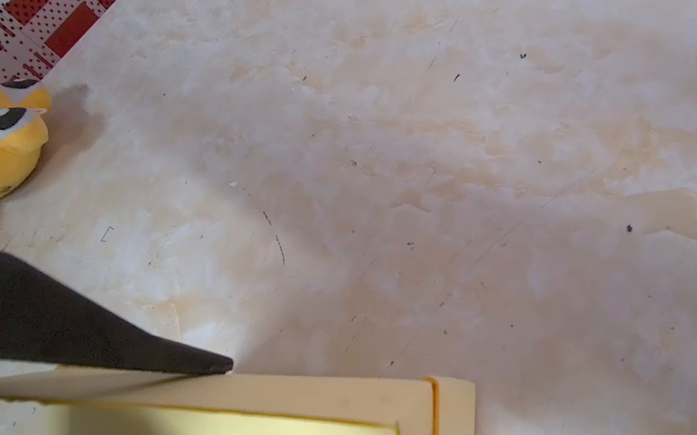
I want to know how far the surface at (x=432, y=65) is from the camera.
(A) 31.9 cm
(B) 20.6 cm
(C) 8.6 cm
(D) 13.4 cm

A

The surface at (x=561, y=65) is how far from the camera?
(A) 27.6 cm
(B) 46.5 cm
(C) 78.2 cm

A

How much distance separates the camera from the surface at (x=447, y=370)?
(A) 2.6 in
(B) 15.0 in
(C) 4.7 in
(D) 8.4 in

D

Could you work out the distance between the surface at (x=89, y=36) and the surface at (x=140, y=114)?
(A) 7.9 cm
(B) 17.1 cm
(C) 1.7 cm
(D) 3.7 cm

B

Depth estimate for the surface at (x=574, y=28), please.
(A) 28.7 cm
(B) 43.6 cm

A

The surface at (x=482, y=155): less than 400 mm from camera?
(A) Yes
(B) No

A

